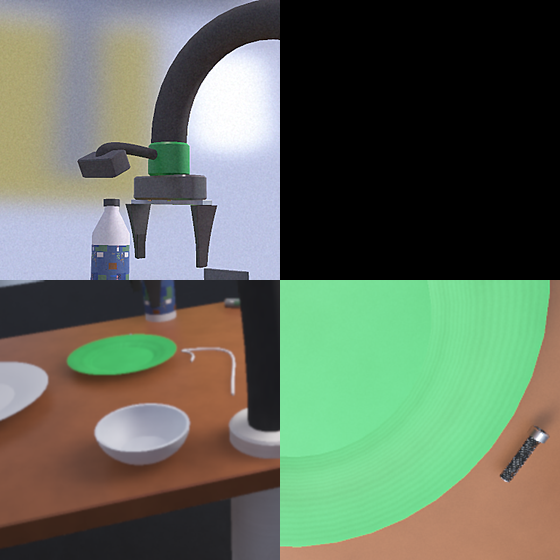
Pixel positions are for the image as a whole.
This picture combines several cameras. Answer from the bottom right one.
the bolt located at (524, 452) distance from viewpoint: 24.7 cm
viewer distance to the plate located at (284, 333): 19.8 cm
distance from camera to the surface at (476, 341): 21.4 cm
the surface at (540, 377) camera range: 24.0 cm
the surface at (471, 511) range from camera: 26.2 cm
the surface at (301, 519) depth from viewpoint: 22.4 cm
